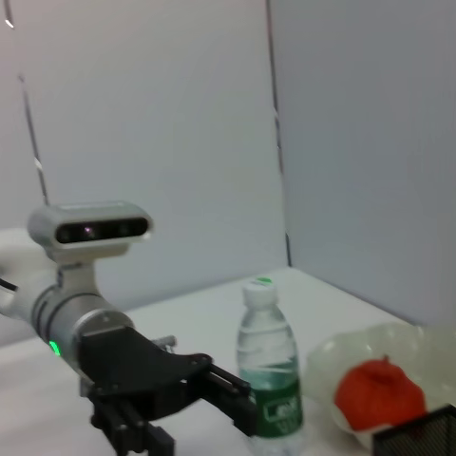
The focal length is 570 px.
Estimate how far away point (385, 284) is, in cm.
84.9
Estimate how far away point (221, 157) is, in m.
0.988
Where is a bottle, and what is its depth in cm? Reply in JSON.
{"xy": [267, 361], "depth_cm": 53.7}
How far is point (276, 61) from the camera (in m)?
0.974
